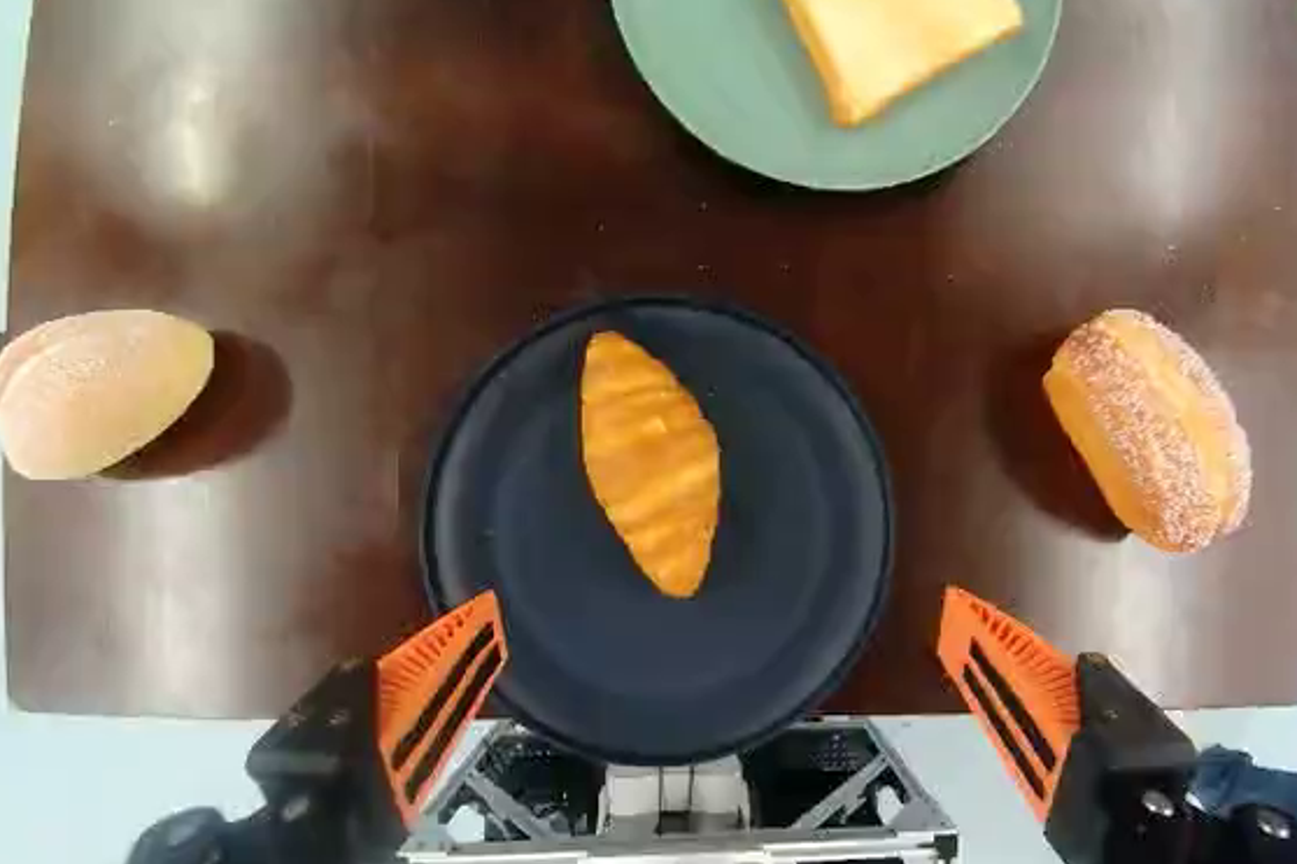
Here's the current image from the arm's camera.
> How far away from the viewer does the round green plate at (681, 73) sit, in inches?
roughly 12.2 in
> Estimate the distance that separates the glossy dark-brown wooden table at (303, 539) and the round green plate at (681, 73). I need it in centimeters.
roughly 34.0 cm
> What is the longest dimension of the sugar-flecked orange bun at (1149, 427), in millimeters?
roughly 134 mm
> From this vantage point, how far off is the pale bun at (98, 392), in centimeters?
roughly 26.3 cm
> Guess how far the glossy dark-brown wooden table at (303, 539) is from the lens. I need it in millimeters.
roughly 317 mm
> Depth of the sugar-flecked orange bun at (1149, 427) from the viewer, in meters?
roughly 0.278 m
